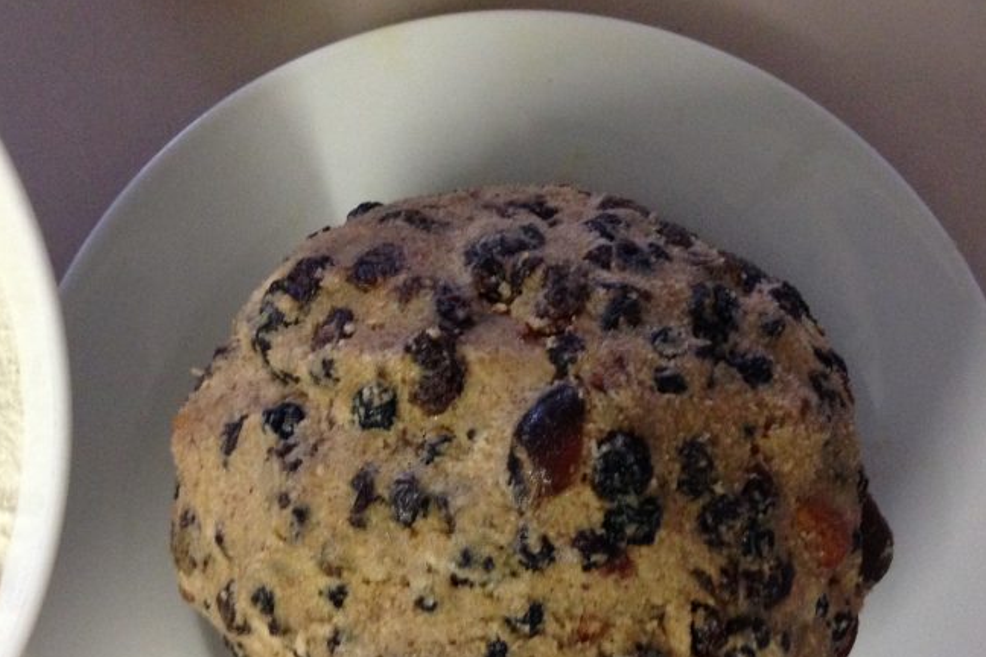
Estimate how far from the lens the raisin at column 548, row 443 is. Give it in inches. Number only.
9.5
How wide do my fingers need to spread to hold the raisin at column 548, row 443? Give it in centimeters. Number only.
1.2
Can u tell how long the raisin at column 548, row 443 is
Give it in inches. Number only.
0.8
